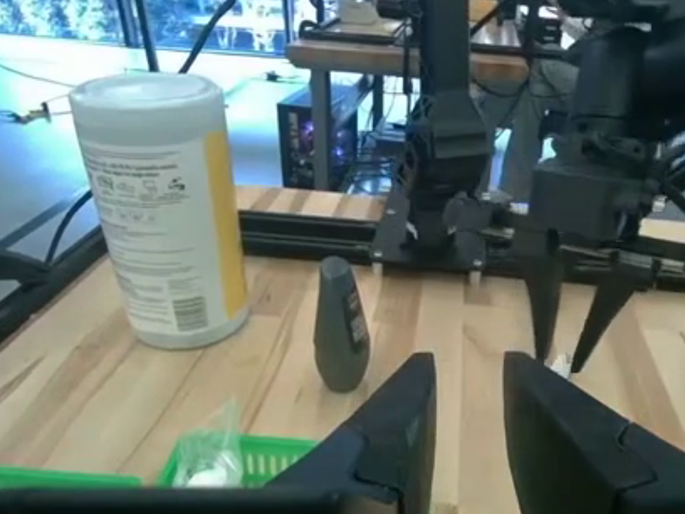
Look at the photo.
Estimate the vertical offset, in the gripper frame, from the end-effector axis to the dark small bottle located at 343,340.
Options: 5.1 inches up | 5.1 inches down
5.1 inches down
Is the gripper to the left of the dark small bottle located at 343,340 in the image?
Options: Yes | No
No
